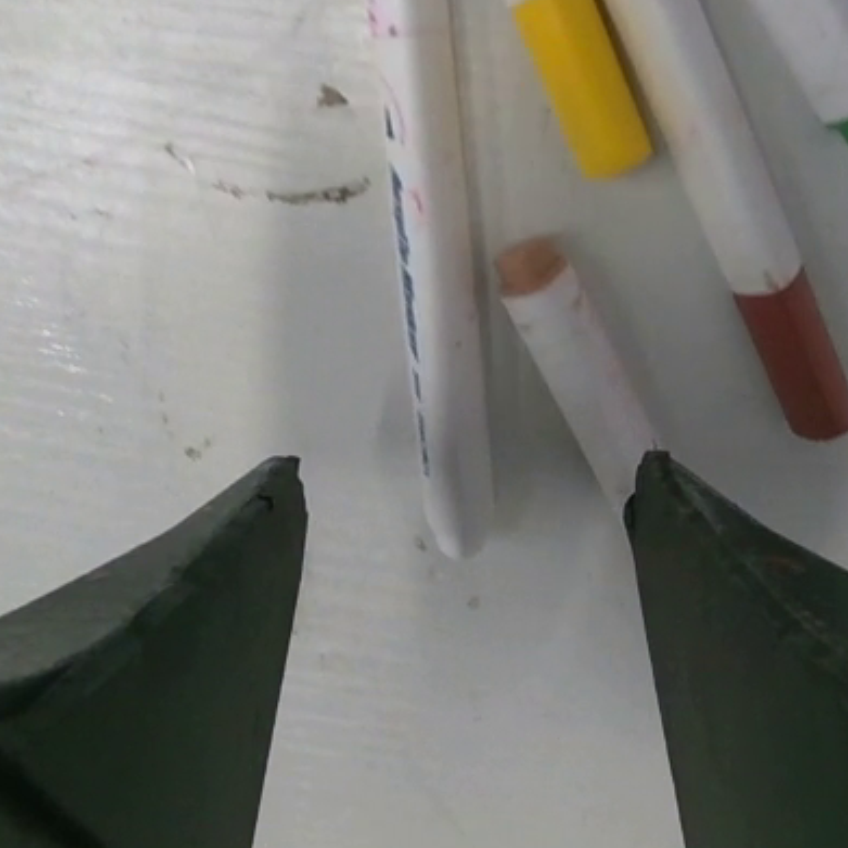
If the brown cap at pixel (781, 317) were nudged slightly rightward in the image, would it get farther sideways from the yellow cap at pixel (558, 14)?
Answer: yes
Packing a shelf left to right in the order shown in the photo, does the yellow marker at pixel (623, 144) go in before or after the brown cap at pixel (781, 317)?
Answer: before
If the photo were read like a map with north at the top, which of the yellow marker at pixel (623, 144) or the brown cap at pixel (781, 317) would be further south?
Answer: the brown cap
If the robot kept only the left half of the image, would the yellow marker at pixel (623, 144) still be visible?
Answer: no
